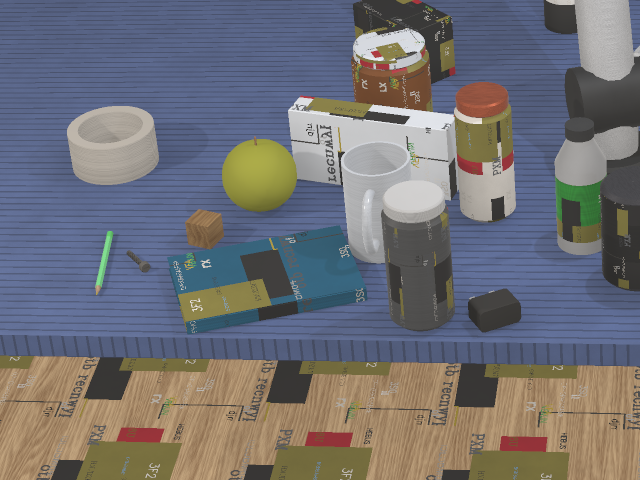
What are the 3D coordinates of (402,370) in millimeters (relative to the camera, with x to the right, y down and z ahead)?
(140, 221, 3749)

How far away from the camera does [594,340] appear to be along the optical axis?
2.196 m

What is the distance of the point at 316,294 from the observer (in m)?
2.283

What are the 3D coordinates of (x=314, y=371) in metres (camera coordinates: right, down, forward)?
(-0.009, 0.224, 3.770)

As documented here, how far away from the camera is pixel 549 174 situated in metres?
2.476

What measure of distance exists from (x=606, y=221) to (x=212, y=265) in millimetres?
421

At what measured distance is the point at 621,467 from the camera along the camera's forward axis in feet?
11.403

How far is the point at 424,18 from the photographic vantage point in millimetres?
2657

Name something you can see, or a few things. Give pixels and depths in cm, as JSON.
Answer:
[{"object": "jar", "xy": [418, 255], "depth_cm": 218.1}]

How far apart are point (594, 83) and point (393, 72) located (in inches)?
9.20

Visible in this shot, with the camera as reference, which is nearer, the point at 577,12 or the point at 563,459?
the point at 577,12

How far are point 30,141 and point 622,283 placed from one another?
0.779 meters

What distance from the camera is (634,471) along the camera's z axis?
11.366 ft

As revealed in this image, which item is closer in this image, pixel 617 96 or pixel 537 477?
pixel 617 96

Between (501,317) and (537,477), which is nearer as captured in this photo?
(501,317)

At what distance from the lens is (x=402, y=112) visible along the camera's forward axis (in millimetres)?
2441

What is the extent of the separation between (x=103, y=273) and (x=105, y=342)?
0.112 metres

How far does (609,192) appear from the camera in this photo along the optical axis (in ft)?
7.286
